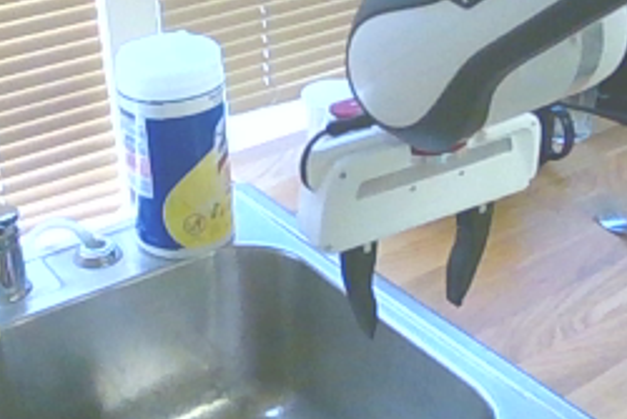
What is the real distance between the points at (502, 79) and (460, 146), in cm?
19.7
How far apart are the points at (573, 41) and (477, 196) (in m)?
0.216
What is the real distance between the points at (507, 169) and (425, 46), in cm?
26.9
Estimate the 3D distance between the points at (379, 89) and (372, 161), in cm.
14.8
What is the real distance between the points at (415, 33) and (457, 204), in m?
0.256
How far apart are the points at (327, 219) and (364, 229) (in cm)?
3.6
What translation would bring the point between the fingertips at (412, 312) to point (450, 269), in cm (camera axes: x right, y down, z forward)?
3.3, -3.3, 1.0
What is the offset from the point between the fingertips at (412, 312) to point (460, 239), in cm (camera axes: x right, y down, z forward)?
3.6, -6.0, -1.2
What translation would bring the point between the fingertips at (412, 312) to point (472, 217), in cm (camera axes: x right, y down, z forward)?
4.2, -8.0, -2.7
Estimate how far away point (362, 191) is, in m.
0.697
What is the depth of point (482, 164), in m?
0.739
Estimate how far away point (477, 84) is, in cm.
51.1
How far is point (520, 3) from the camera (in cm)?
47.7
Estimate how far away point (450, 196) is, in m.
0.736
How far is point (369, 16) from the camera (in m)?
0.552
